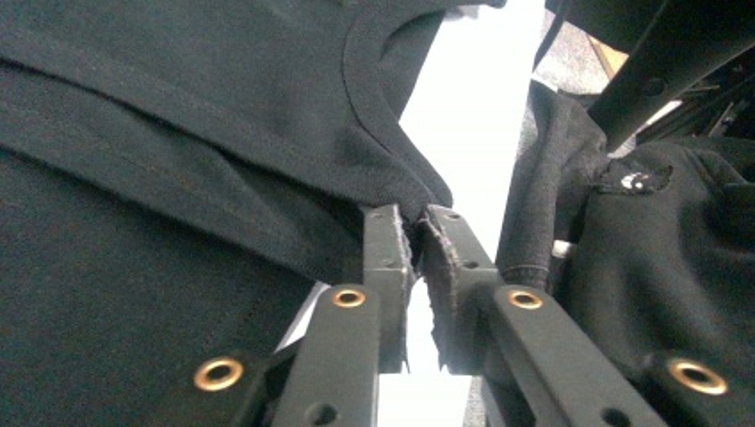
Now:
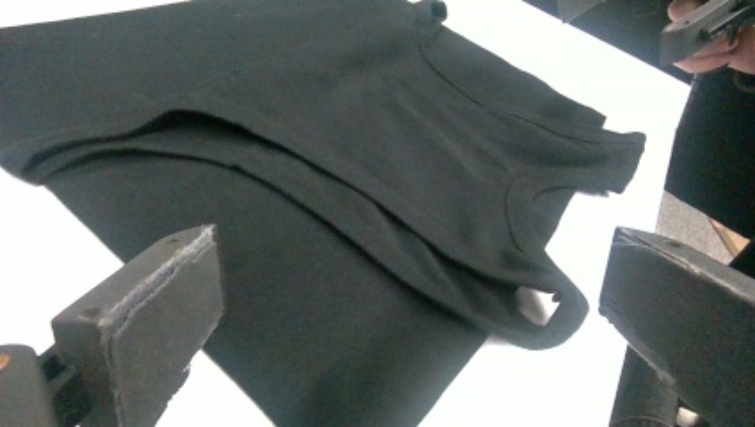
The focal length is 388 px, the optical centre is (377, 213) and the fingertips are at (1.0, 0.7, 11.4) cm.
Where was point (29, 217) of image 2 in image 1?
out of view
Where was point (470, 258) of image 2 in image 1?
[289, 161]
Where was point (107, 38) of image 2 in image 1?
out of view
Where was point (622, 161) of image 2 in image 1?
out of view
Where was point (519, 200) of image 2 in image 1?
[362, 52]
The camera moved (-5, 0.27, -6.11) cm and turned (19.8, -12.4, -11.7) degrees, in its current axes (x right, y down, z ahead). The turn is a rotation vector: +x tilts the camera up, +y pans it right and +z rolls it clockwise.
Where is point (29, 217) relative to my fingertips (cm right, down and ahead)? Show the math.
In image 1: out of view, so can't triangulate
Estimated depth: about 16.4 cm
Right of the camera: about -14.9 cm
Down from the camera: about 0.2 cm
Offset = (right, down, depth) - fingertips = (-14.9, 0.2, 16.4) - (1.0, 0.7, 11.4) = (-15.9, -0.5, 5.0) cm
Between the fingers? no
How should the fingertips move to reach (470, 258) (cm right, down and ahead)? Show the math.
In image 1: (289, 161)
Lens distortion: small
Corrected for the turn = (289, 161) rotated by (-19.8, 12.4, 11.7) degrees = (373, 288)
Shift in x = 373 - 470 = -97 px
Pixels from centre = 373 - 377 = -4 px
Depth = (focal length * move right - pixels from centre * move ahead) / shift = (388 * (-5) - (-4) * (-6.11)) / (-97) = (-1940 - 24.44) / (-97) = -1964.44 / (-97) = 20.3 cm
Right of the camera = (x - centre x) * depth / focal length = (470 - 377) * 20.3 / 388 = 4.9 cm
Down from the camera = (y - centre y) * depth / focal length = (258 - 213) * 20.3 / 388 = 2.4 cm
Offset = (right, down, depth) - fingertips = (4.9, 2.4, 20.3) - (1.0, 0.7, 11.4) = (3.9, 1.7, 8.9) cm
Between the fingers? no
